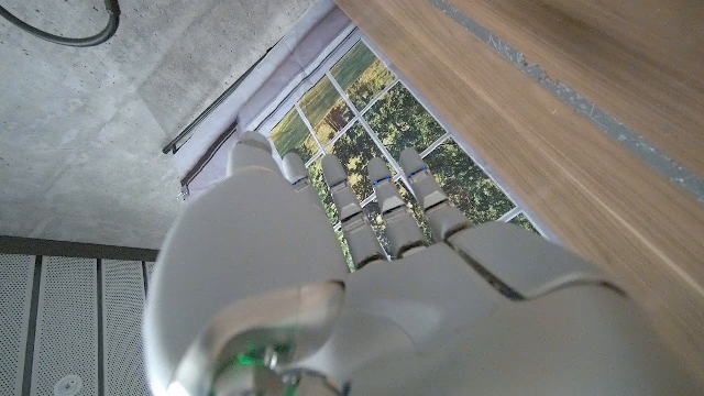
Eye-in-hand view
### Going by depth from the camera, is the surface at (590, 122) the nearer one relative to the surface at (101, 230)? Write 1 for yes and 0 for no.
1

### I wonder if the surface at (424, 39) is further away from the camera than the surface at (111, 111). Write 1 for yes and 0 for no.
0

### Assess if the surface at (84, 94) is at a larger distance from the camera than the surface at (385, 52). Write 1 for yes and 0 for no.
1

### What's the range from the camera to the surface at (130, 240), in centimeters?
Approx. 129.1 centimeters

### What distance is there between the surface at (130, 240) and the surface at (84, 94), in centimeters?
Approx. 76.0 centimeters

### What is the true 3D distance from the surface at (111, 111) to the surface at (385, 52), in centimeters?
Approx. 96.3 centimeters

